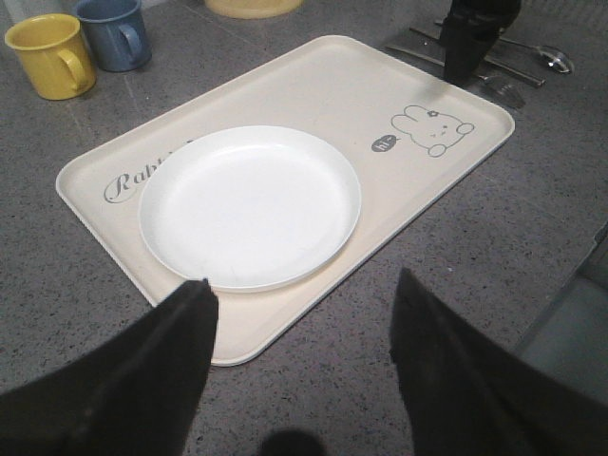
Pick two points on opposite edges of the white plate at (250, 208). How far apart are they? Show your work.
Physical size ≈ 18.0 cm
Edge pixels: (140, 209), (359, 209)
Apparent size = 359 - 140 = 219 px
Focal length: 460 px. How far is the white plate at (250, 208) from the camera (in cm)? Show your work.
Depth = focal length * physical size / apparent size = 460 * 18.0 / 219 = 37.8 cm
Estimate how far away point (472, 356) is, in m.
0.08
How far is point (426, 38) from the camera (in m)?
0.60
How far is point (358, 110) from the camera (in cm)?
49.8
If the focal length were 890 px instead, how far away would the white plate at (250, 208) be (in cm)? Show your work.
Depth = focal length * physical size / apparent size = 890 * 18.0 / 219 = 73.2 cm
